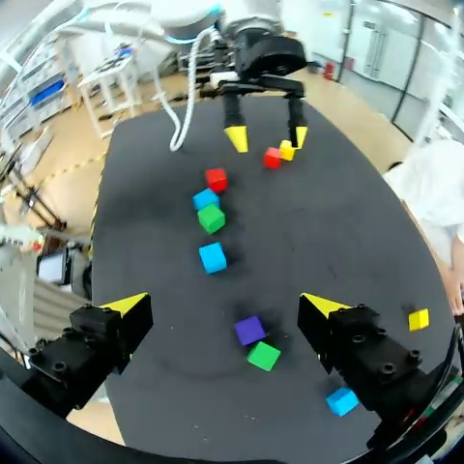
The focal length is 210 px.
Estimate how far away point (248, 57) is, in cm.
19.6
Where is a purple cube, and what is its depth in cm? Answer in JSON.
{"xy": [250, 333], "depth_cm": 21.7}
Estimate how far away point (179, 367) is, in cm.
21.3
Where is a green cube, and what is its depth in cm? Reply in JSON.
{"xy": [263, 355], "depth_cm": 20.2}
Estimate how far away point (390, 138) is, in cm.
200.5
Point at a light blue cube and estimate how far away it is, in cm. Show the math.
Location: (208, 197)
Edge pixels: (194, 200), (218, 197)
Span in pixels = √((218 - 194)² + (200 - 197)²) = 24 px
Physical span ≈ 4.1 cm
Depth = focal length × physical span / span in pixels = 210 × 4.1 / 24 = 35.9 cm
